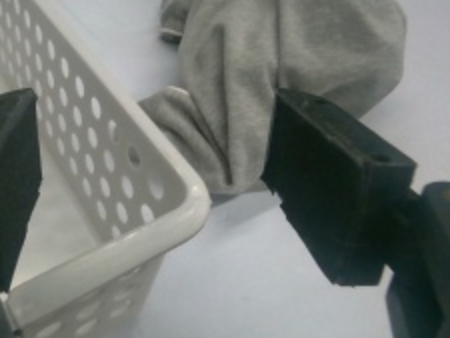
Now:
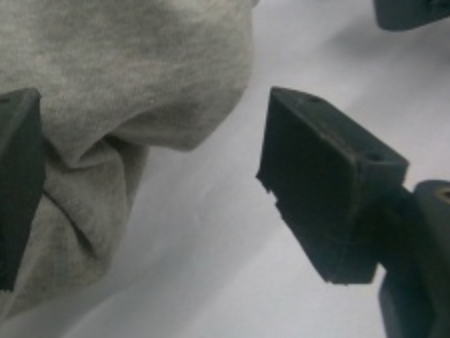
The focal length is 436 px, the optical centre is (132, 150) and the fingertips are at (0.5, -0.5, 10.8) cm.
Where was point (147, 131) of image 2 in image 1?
[344, 96]
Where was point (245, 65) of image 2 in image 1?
[400, 70]
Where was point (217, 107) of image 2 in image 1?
[385, 86]
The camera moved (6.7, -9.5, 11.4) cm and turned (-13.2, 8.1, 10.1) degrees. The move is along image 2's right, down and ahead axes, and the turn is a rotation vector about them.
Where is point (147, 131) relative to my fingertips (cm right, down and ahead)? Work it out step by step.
Same point in image 1: (344, 96)
Lens distortion: small
With the camera's turn undone = (344, 96) rotated by (13.2, -8.1, -10.1) degrees = (262, -37)
Parallax in y = -37 − 131 = -168 px
Pixels from centre = -37 − 150 = -187 px
Depth = (focal length × move down − pixels from centre × move ahead) / parallax = (436 × (-9.5) − (-187) × 11.4) / (-168) = (-4142 − (-2131.8)) / (-168) = -2010.2 / (-168) = 12.0 cm
Right of the camera = (x − centre x) × depth / focal length = (147 − 132) × 12.0 / 436 = 0.4 cm
Down from the camera = (y − centre y) × depth / focal length = (131 − 150) × 12.0 / 436 = -0.5 cm
Offset = (right, down, depth) − fingertips = (0.4, -0.5, 12.0) − (0.5, -0.5, 10.8) = (-0.1, 0.0, 1.2) cm
Would the fingertips close on that exact spot? maybe
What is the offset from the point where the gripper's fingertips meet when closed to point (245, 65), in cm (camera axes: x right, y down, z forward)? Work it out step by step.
Same point in image 1: (400, 70)
Lens distortion: small
With the camera's turn undone = (400, 70) rotated by (13.2, -8.1, -10.1) degrees = (313, -72)
Parallax in y = -72 − 65 = -137 px
Pixels from centre = -72 − 150 = -222 px
Depth = (focal length × move down − pixels from centre × move ahead) / parallax = (436 × (-9.5) − (-222) × 11.4) / (-137) = (-4142 − (-2530.8)) / (-137) = -1611.2 / (-137) = 11.8 cm
Right of the camera = (x − centre x) × depth / focal length = (245 − 132) × 11.8 / 436 = 3.1 cm
Down from the camera = (y − centre y) × depth / focal length = (65 − 150) × 11.8 / 436 = -2.3 cm
Offset = (right, down, depth) − fingertips = (3.1, -2.3, 11.8) − (0.5, -0.5, 10.8) = (2.6, -1.8, 1.0) cm
Would the fingertips close on that exact spot? no
